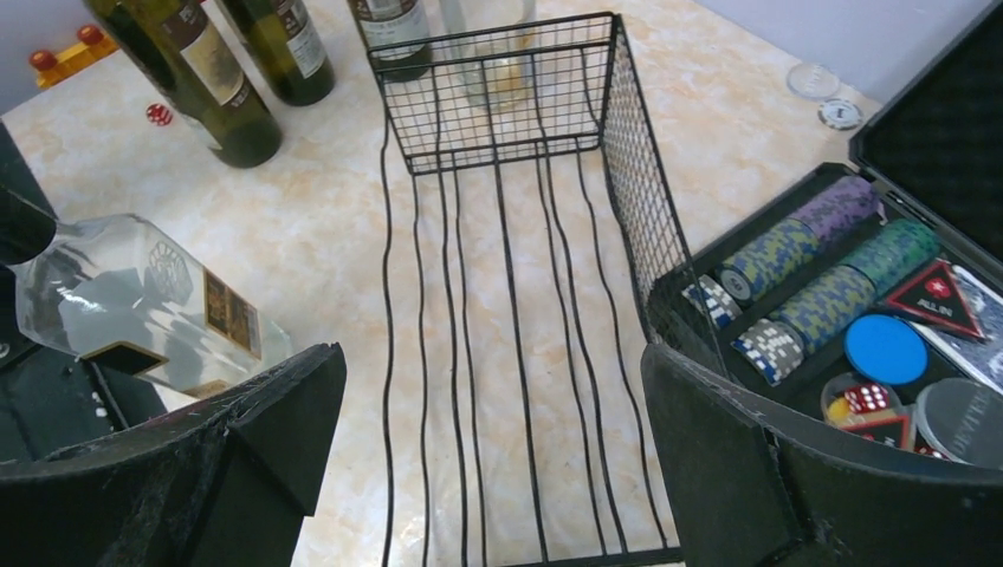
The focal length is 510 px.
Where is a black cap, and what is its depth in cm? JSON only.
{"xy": [26, 221], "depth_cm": 23.1}
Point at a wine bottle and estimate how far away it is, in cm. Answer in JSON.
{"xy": [164, 34], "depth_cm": 40.6}
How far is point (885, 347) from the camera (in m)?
0.35
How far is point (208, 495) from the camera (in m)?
0.08
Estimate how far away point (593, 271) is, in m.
0.46
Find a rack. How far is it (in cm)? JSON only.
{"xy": [531, 215], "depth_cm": 49.0}
